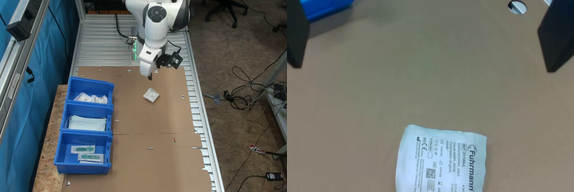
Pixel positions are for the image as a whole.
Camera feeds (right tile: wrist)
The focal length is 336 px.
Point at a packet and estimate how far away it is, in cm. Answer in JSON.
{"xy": [442, 163], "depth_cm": 31.0}
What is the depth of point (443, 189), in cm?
30.0
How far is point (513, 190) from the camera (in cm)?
33.0
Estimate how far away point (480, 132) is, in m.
0.359
